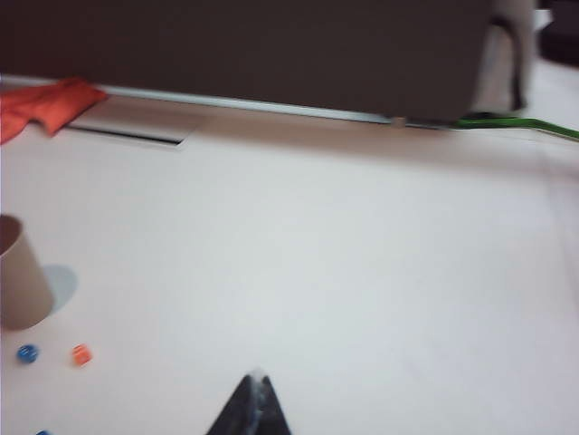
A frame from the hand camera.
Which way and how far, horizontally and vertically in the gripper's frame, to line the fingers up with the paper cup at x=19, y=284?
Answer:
left by 23.7 centimetres; down by 15.8 centimetres
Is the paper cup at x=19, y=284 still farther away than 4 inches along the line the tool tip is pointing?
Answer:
yes
